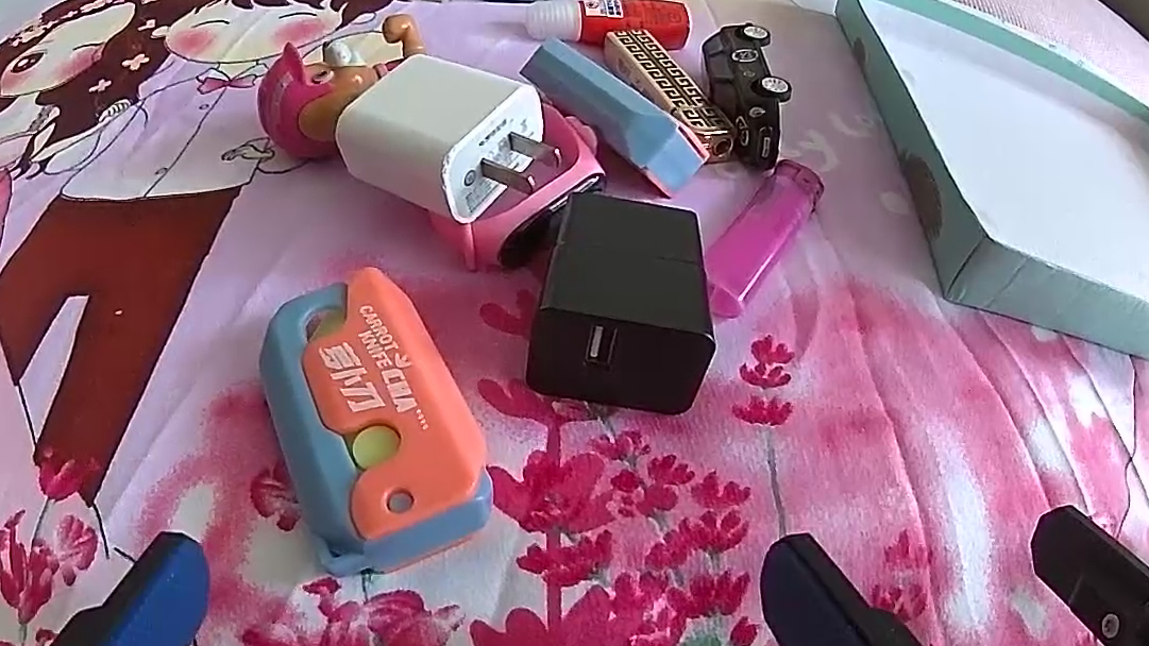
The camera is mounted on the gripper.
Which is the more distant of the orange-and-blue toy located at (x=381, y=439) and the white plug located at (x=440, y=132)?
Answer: the white plug
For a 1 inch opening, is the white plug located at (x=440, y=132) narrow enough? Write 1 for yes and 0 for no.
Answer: 0
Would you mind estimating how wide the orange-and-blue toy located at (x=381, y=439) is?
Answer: 1.6 inches
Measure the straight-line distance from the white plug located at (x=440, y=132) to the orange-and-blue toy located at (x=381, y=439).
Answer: 3.1 inches
